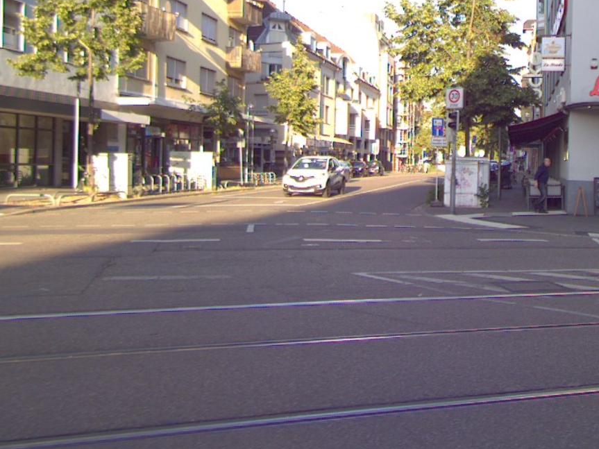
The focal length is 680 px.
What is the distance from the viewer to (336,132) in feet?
236

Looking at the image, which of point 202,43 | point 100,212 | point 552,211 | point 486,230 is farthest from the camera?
point 202,43

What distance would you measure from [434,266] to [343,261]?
1286 mm

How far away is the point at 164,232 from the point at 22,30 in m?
12.9

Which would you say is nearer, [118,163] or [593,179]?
[593,179]

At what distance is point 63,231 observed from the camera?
1334 centimetres

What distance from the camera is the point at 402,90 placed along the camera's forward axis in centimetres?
2566

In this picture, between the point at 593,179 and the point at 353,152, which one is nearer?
the point at 593,179

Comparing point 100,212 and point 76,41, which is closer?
point 100,212

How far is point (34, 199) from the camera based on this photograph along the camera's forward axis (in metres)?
21.9

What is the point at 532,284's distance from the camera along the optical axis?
800cm

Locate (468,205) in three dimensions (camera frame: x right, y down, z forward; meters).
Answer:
(5.34, -0.55, 21.11)

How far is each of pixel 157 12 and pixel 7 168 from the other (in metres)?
10.9

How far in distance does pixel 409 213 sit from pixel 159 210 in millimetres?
6605

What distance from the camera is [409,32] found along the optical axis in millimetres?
24967

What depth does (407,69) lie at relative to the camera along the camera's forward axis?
1020 inches

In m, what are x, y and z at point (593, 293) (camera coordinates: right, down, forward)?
(3.33, 0.76, 7.48)

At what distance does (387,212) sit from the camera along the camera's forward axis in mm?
18619

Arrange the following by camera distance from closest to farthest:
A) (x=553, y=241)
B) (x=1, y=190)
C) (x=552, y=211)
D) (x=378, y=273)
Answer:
(x=378, y=273)
(x=553, y=241)
(x=552, y=211)
(x=1, y=190)

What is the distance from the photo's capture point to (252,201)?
21365 millimetres

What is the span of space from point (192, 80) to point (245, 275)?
3316 cm

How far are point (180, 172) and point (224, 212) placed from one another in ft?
46.9

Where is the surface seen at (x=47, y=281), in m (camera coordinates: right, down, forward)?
(-2.74, 0.58, 8.11)
